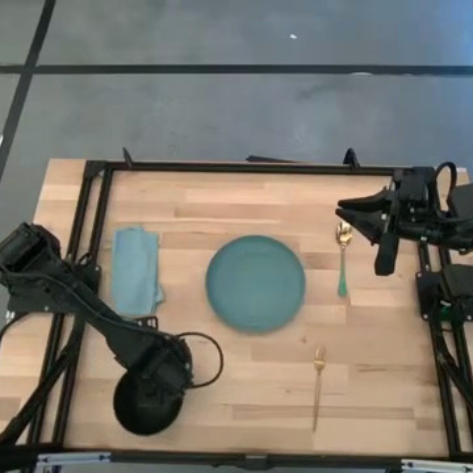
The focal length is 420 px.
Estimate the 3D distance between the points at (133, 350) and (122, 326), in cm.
4.3
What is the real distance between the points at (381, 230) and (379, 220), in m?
0.017
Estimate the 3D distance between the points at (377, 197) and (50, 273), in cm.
52.2
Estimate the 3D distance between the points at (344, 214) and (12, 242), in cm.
53.1
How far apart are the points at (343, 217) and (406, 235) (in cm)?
10.0
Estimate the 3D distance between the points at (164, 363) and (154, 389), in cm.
11.9
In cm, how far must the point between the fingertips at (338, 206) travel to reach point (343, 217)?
2.0
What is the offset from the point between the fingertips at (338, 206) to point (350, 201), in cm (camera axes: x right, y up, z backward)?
1.8, 0.8, 0.5
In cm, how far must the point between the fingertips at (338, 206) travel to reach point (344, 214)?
2.1
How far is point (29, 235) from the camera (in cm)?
67.2
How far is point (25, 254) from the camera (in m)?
0.670
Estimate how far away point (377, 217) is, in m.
0.631
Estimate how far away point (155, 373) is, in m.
0.749
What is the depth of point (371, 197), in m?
0.671
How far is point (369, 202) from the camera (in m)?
0.671
